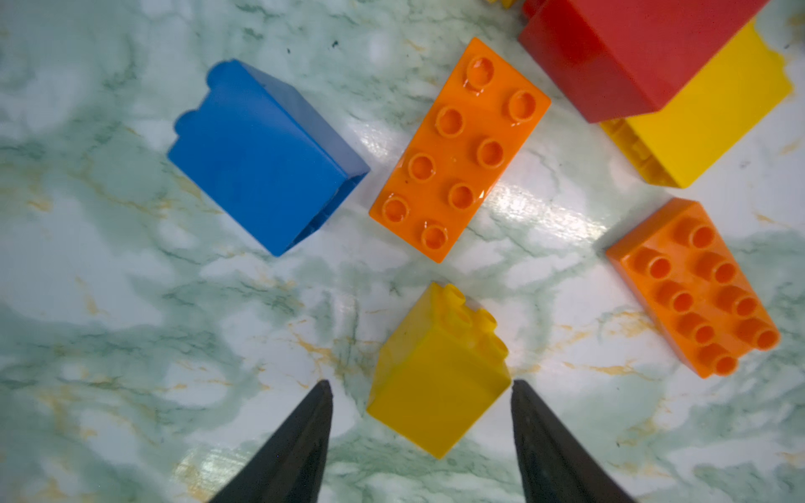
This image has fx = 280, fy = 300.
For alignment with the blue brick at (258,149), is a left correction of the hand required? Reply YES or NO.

YES.

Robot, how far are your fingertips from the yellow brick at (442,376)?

0.5 in.

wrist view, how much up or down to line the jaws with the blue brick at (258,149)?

Up 2.9 in.

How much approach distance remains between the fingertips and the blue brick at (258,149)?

0.6 in.

